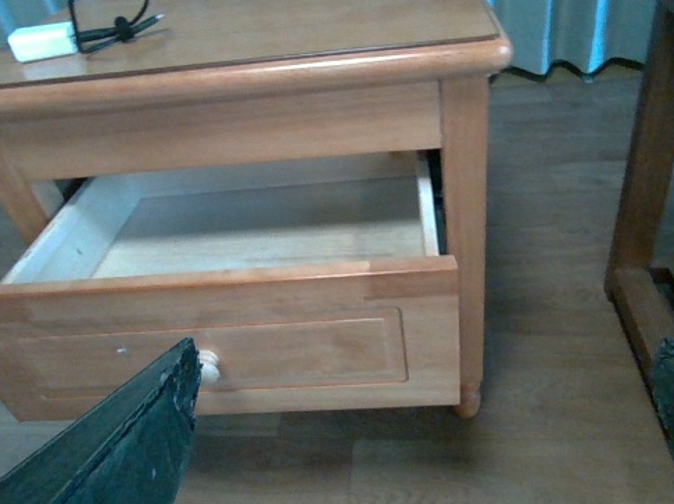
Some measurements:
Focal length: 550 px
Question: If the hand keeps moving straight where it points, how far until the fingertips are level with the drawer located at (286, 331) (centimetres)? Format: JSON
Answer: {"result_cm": 22.2}

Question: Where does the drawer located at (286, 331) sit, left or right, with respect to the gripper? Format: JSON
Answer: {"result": "left"}

